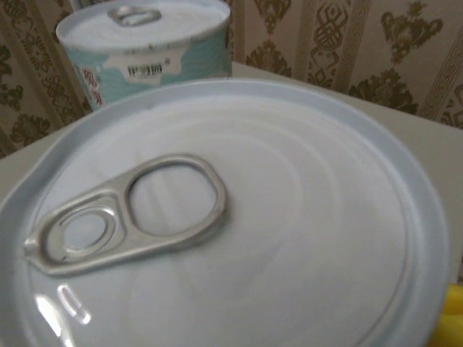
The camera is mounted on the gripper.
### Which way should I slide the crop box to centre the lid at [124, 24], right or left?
left

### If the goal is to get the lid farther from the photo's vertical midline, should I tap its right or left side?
right

